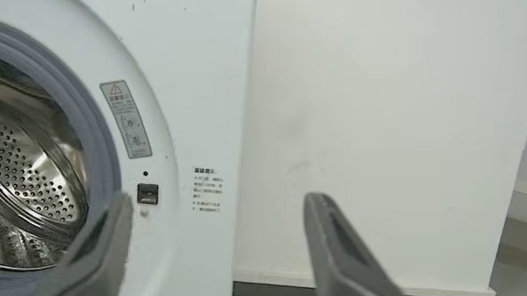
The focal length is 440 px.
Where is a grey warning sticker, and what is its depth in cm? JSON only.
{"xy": [128, 120], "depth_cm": 45.6}
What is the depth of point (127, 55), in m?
0.429
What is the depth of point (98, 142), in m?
0.467
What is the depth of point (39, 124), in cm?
85.9
